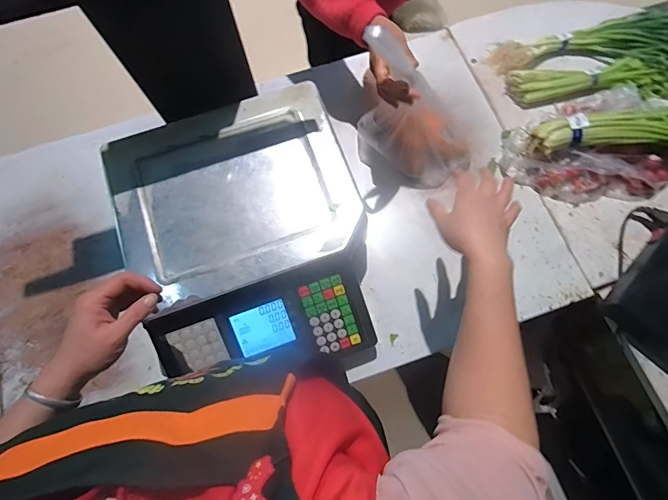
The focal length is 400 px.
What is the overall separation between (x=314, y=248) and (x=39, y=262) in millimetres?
525

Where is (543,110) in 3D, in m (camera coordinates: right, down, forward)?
(0.418, -0.279, 0.787)

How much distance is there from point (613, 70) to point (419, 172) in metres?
0.445

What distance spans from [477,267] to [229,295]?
333mm

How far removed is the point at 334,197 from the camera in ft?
1.927

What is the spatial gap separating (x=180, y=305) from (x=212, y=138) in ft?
0.845

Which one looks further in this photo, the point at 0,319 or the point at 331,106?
the point at 331,106

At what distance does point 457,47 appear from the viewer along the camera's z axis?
84.0 centimetres

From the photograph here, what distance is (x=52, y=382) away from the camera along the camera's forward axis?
1.314ft

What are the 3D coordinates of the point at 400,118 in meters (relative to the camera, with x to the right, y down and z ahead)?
(0.111, -0.219, 0.659)

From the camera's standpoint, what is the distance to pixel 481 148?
76.6cm

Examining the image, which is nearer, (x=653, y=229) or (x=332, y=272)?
(x=332, y=272)

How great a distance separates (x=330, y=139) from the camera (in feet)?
2.009

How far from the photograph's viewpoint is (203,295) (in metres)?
0.554

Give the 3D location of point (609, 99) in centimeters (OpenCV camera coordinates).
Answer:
(51.3, -28.1, 73.1)

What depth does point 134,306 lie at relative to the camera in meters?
0.432

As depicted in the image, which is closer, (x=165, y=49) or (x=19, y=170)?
(x=165, y=49)

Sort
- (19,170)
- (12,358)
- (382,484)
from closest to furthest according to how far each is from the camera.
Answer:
(382,484) → (12,358) → (19,170)

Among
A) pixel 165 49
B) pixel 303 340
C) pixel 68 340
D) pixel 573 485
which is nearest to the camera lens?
pixel 68 340

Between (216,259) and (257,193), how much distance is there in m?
0.113

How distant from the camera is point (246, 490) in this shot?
0.747 feet

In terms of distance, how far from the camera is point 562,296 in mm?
690

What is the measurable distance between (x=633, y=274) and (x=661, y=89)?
39.9cm
